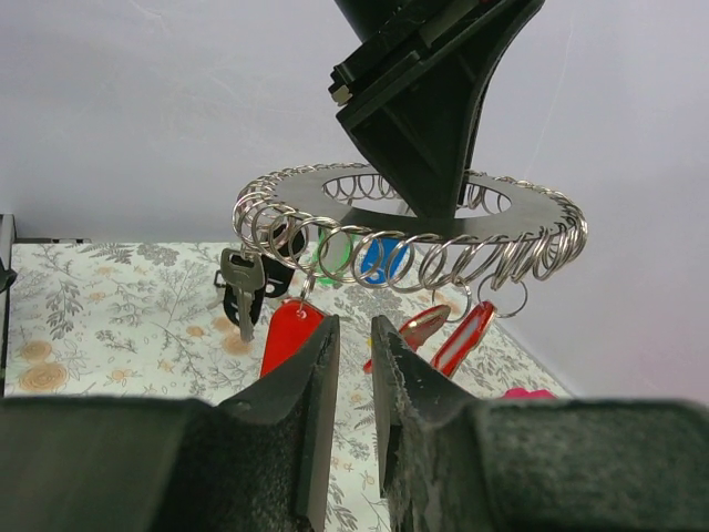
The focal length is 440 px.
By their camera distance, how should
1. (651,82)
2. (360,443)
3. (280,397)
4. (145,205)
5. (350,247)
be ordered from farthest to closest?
(145,205) > (651,82) > (360,443) > (350,247) > (280,397)

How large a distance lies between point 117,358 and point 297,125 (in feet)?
1.575

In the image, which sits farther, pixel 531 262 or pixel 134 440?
pixel 531 262

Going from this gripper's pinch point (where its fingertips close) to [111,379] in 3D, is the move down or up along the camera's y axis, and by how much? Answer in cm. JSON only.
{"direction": "down", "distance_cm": 9.5}

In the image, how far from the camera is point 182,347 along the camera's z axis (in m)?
0.517

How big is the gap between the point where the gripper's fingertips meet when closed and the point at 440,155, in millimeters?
112

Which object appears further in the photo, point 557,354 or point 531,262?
point 557,354

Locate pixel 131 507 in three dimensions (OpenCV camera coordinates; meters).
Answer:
(-0.016, 0.016, 0.030)

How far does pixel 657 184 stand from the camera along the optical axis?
0.594m

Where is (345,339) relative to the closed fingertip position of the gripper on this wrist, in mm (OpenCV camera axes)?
(-19, 80, 475)

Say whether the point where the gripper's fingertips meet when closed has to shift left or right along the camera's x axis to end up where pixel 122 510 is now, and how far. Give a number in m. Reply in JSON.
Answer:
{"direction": "left", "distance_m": 0.016}

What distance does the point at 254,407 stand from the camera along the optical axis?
74mm

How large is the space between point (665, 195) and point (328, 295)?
0.504 metres

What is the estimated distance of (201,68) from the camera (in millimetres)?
633

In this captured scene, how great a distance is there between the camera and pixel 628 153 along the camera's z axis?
62.1 cm

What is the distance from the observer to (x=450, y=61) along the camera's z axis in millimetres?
193

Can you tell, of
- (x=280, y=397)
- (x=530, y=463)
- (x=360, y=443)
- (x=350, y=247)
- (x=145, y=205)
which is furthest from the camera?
(x=145, y=205)

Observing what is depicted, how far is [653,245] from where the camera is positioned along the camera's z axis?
601 millimetres

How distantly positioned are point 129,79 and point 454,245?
630mm

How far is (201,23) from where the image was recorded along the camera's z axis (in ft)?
1.974

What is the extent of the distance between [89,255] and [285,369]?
0.626 meters

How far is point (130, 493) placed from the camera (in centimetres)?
3.0

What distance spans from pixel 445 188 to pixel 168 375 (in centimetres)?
39.1

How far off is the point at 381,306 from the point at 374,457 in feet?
0.958

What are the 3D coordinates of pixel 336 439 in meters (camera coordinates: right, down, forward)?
(-0.024, 0.185, 0.476)

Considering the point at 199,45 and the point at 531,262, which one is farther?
the point at 199,45

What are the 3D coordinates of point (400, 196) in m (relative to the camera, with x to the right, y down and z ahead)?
(0.024, -0.042, 0.245)
